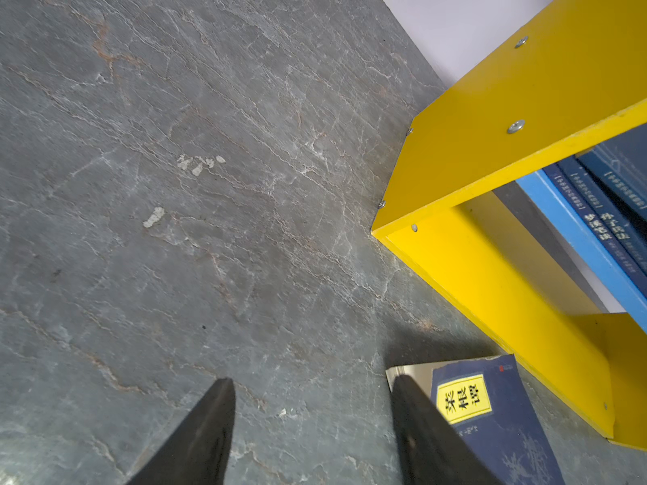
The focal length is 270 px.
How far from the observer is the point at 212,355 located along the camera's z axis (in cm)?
18.4

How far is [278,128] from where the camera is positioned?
0.866ft

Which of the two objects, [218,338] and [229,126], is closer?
[218,338]

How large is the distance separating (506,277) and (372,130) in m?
0.260

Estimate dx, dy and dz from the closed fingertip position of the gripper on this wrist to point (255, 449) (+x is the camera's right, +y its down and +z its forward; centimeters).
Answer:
(-4.1, 8.2, 9.0)

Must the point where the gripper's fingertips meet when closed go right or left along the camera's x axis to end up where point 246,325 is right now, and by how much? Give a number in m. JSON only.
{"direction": "left", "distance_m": 0.052}

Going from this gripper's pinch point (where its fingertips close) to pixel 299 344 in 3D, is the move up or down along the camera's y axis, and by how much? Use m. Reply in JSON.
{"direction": "down", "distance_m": 0.027}

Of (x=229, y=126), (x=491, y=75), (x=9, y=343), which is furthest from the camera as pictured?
(x=491, y=75)

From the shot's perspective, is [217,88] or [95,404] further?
[217,88]

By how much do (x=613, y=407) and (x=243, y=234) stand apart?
615 millimetres

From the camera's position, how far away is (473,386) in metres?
0.262

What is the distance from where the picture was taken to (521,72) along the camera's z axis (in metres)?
0.232

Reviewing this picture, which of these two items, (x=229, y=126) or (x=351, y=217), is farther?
(x=351, y=217)

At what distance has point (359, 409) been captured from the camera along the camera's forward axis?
23.3cm

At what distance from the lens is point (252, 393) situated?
19.2 centimetres

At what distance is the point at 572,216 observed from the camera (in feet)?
0.633

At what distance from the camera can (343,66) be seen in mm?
340

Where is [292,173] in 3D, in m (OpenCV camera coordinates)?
(-0.030, -0.061, 0.259)

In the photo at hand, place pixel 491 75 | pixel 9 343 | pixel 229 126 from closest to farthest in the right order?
pixel 9 343 → pixel 229 126 → pixel 491 75

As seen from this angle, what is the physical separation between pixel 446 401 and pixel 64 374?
0.271 m

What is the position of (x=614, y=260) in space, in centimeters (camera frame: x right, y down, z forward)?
(21.4, 1.3, 21.3)

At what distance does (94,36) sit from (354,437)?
355mm

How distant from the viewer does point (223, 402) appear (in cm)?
8.3

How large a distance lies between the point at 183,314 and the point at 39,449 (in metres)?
0.088

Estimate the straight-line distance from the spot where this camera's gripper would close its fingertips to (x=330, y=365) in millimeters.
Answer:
142

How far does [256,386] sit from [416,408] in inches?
5.80

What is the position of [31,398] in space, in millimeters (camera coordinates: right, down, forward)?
(-153, 77, 135)
